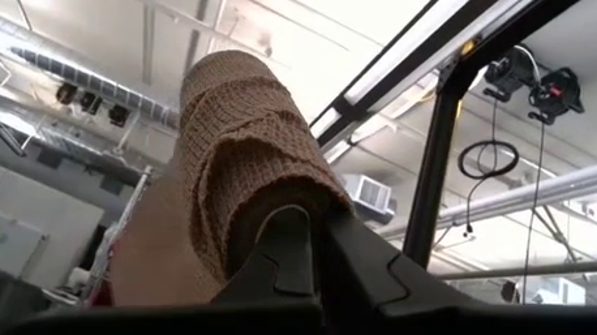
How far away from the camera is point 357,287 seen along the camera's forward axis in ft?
0.231

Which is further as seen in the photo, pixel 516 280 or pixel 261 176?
pixel 516 280

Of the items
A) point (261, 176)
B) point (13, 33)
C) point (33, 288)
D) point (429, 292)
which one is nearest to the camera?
point (429, 292)

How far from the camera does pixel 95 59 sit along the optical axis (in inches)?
150.57

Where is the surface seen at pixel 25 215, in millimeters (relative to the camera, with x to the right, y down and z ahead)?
(-2901, 513, 4350)

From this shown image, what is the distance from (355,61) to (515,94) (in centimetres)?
101.2

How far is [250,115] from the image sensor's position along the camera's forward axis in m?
0.121

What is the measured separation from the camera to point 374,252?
77mm

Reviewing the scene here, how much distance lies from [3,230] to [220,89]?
16.860 feet

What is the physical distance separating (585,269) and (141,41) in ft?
14.123

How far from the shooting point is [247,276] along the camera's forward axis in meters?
0.067

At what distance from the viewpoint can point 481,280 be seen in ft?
15.464

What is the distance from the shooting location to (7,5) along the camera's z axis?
354.3 centimetres

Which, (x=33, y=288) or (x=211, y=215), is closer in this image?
(x=211, y=215)

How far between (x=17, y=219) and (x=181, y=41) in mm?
2752

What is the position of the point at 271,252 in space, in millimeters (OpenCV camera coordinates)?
(-5, 15, 75)

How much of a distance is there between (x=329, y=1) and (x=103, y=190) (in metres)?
3.790

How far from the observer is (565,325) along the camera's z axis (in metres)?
0.038

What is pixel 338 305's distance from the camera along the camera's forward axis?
84 millimetres

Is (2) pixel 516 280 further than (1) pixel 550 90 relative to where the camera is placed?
Yes

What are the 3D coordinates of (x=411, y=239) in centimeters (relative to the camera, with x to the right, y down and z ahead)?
(18.6, 11.8, 71.2)

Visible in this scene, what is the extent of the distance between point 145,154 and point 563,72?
401.4 centimetres

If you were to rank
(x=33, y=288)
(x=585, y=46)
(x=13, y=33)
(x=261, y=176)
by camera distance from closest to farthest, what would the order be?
(x=261, y=176), (x=585, y=46), (x=33, y=288), (x=13, y=33)
